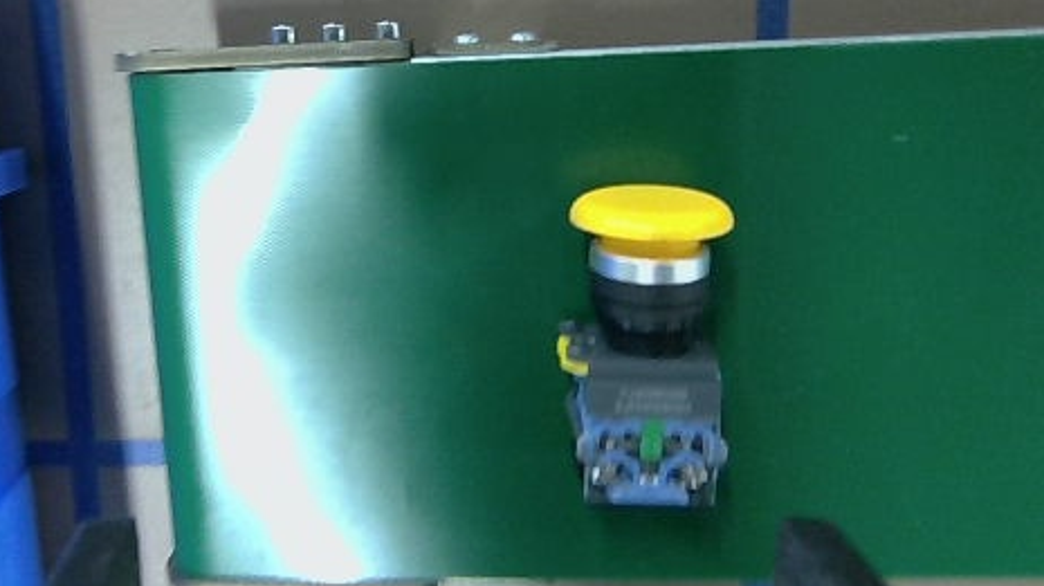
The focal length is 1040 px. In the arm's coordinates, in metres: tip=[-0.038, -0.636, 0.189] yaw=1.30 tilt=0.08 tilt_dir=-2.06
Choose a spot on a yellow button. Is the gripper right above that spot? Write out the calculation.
Yellow button: pixel (636, 218)
Going straight down, the gripper lands at: (471, 330)
Gap right in the picture ≈ 0.042 m
Gap up in the picture ≈ 0.032 m
Picture right, in the arm's axes = (cos(yaw), sin(yaw)) = (cos(1.30), sin(1.30)) = (0.267, 0.964)
Picture up, in the arm's axes = (-sin(yaw), cos(yaw)) = (-0.964, 0.267)
Move = gap right × picture right + gap up × picture up = 0.042 × (0.267, 0.964) + 0.032 × (-0.964, 0.267) = (-0.020, 0.049) m
Goal = tip + move = (-0.038, -0.636) + (-0.020, 0.049) = (-0.058, -0.587) m
Distance to move = √((-0.020)² + 0.049²) = 0.053 m
Lined up (within 0.02 m)? 0.053 ≥ 0.02, so no
